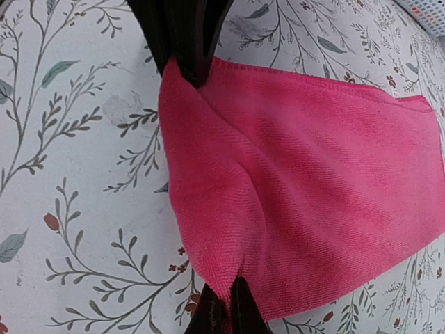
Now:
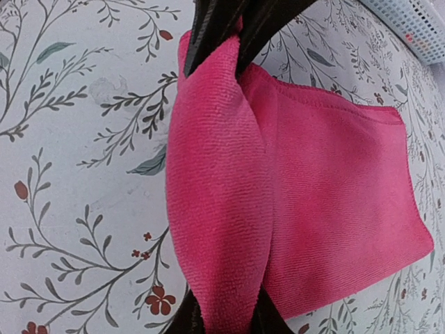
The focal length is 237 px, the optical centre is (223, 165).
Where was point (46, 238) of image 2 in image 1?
[84, 264]
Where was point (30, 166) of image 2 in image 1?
[56, 197]
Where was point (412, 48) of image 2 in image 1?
[420, 20]
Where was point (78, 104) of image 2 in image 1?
[94, 128]
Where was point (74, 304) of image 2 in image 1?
[119, 320]
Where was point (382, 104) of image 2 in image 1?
[394, 86]
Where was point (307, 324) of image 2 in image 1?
[331, 312]
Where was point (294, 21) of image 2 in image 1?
[301, 7]
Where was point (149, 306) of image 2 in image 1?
[189, 313]
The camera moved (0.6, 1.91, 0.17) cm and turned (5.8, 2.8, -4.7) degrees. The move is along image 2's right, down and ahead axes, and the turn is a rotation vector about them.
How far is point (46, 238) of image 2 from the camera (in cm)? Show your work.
In image 1: (84, 264)
Lens distortion: too large to triangulate
Depth by eye ~ 9.0 cm
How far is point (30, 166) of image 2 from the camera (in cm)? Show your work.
In image 1: (56, 197)
Lens distortion: too large to triangulate
Depth by eye ~ 9.6 cm
